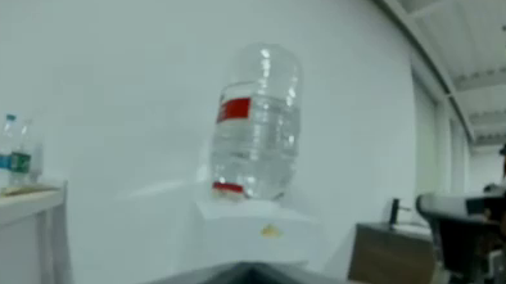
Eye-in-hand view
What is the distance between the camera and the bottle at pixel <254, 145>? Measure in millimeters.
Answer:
roughly 451 mm
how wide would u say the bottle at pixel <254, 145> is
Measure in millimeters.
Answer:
roughly 214 mm
